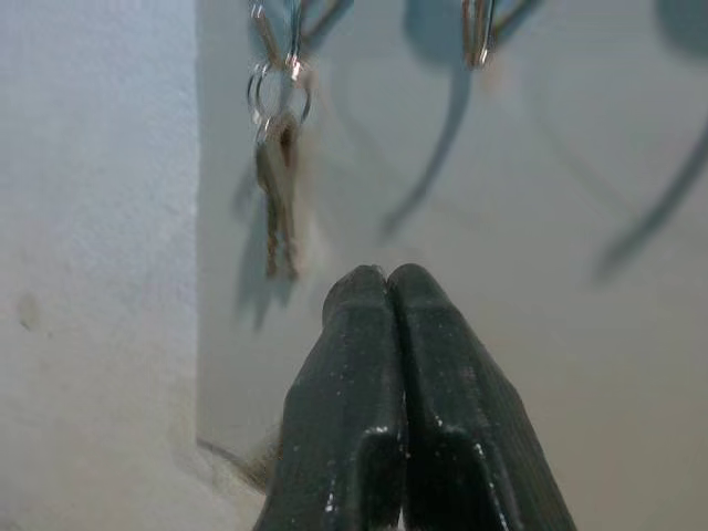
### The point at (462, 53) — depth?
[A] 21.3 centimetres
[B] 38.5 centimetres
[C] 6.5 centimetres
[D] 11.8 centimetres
D

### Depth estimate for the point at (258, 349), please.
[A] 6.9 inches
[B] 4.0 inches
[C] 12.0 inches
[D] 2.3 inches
A

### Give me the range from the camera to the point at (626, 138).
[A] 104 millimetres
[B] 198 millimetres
A

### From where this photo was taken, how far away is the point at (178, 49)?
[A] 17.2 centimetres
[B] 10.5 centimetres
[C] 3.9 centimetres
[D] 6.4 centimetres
A

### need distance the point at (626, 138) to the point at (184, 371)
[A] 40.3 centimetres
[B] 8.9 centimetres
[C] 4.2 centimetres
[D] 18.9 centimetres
D

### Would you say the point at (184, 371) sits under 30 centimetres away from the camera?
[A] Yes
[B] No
A

